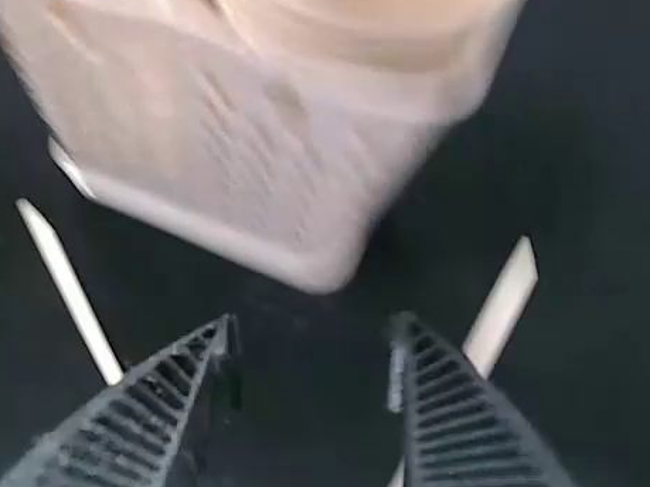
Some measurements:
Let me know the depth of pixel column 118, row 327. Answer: 0.262 m
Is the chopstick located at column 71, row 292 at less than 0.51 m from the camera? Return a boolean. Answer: true
